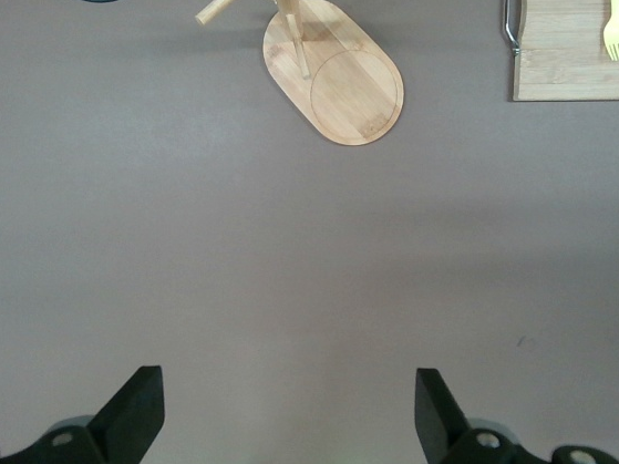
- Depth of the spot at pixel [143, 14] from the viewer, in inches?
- 23.2 in
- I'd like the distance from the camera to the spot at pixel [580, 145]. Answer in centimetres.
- 60.5 cm
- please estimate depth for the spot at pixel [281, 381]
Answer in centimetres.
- 67.1 cm
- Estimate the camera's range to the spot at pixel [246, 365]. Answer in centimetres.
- 66.8 cm
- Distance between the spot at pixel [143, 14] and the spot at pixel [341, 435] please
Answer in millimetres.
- 691 mm
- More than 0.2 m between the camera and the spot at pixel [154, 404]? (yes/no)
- no
